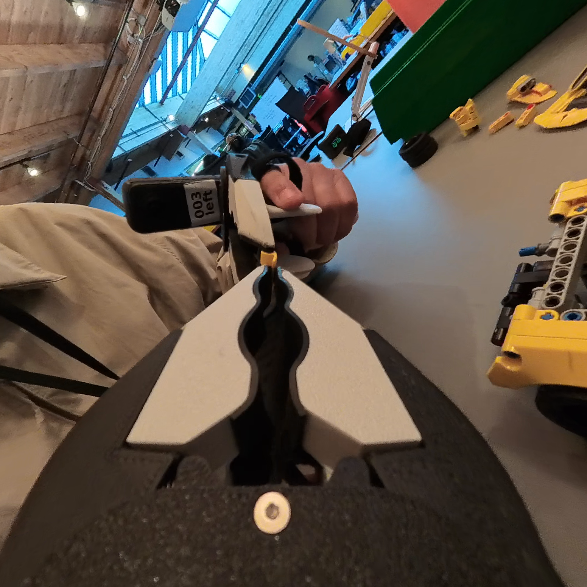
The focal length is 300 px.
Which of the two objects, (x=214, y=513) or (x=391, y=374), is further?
(x=391, y=374)

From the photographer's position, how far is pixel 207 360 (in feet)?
0.270

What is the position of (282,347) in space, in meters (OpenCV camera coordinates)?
(-0.015, 0.064, 0.348)

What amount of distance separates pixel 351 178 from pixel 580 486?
629mm

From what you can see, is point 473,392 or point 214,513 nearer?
point 214,513

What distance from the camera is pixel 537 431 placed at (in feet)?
0.496

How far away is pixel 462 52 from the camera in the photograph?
17.05 inches

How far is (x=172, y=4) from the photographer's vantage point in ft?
12.380

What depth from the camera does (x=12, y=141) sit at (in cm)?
381.6

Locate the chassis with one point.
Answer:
[583,293]

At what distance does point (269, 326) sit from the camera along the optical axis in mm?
394

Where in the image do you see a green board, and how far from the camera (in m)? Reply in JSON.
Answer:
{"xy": [485, 38], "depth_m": 0.421}

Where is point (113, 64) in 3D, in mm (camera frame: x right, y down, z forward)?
(-2674, -3336, 4450)

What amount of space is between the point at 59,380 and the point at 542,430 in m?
0.375

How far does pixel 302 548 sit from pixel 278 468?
22.0 cm

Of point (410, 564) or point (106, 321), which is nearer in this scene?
point (410, 564)

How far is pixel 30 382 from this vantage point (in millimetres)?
272

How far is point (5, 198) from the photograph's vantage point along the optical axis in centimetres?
430.2

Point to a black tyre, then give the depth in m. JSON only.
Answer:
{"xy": [418, 148], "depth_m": 0.436}

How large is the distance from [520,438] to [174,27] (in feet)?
17.630
